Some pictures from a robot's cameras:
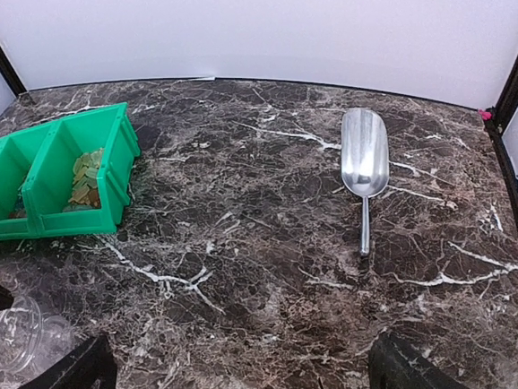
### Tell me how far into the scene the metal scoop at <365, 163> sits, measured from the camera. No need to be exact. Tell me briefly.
About 33 centimeters.

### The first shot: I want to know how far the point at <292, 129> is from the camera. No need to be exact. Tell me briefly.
About 44 centimeters.

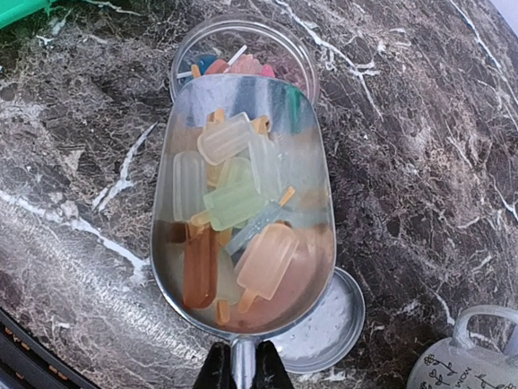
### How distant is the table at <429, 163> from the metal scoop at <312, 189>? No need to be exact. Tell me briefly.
Looks like 22 centimeters.

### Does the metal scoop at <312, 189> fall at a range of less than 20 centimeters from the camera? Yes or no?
yes

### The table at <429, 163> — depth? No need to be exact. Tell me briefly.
26 centimeters, roughly.

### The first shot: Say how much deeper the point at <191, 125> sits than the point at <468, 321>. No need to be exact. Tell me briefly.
21 centimeters, approximately.

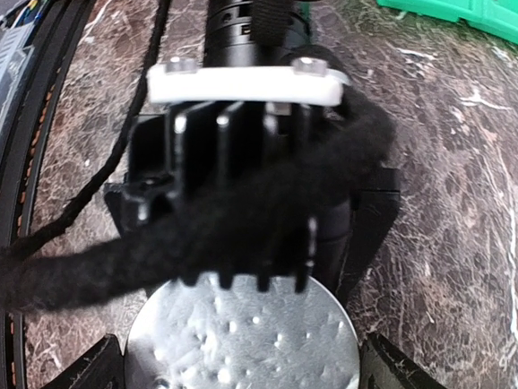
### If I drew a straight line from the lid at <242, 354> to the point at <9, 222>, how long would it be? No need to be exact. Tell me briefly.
roughly 19 centimeters

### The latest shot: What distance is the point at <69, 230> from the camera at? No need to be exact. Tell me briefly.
17 centimeters or so.

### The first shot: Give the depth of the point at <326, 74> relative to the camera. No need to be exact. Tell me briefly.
Looks like 52 centimeters.

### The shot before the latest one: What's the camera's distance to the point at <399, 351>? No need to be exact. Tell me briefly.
Approximately 24 centimeters.

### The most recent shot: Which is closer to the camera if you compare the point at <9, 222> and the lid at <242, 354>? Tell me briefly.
Should be the lid at <242, 354>.

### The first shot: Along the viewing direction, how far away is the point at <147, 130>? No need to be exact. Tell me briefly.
It's 47 centimeters away.

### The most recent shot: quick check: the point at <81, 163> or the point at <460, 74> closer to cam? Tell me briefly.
The point at <81, 163>, it seems.

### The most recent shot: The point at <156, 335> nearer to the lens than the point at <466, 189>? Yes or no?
yes

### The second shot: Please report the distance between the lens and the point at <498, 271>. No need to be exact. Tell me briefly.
Around 28 centimeters.

